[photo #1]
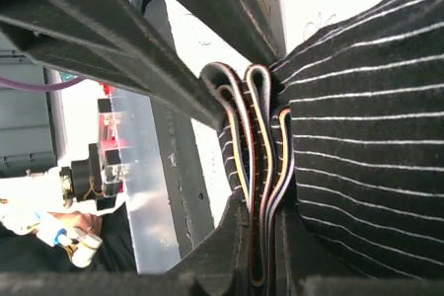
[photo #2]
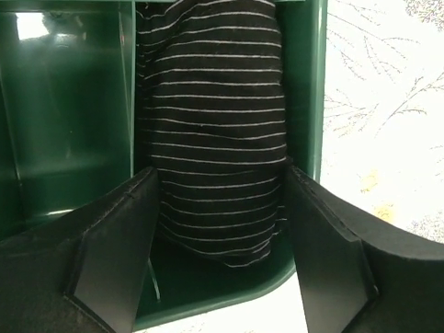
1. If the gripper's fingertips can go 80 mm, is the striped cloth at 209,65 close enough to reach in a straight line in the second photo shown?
yep
